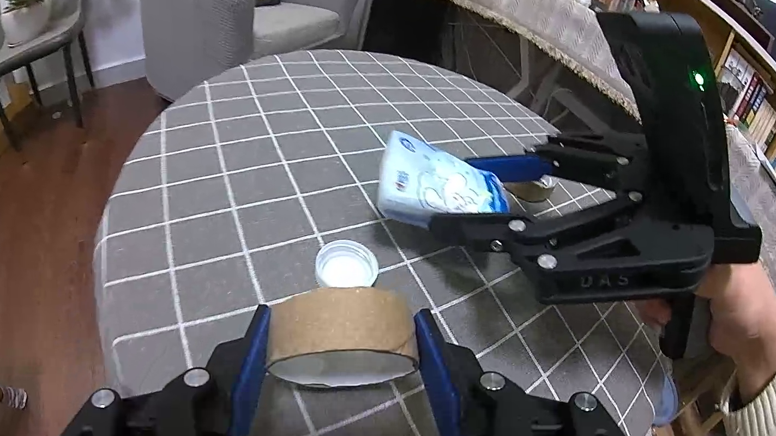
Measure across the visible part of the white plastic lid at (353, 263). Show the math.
Real span: about 3.1 cm
Endpoints: (316, 263), (377, 263)
Span in the image = 377 - 316 = 61 px
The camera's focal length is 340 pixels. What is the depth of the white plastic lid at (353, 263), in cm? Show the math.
Depth = focal length * real span / span in the image = 340 * 3.1 / 61 = 17.3 cm
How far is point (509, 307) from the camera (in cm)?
17.5
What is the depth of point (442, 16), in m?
1.413
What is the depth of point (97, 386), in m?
0.498
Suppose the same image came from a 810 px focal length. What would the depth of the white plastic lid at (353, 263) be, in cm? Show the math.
Depth = focal length * real span / span in the image = 810 * 3.1 / 61 = 41.2 cm
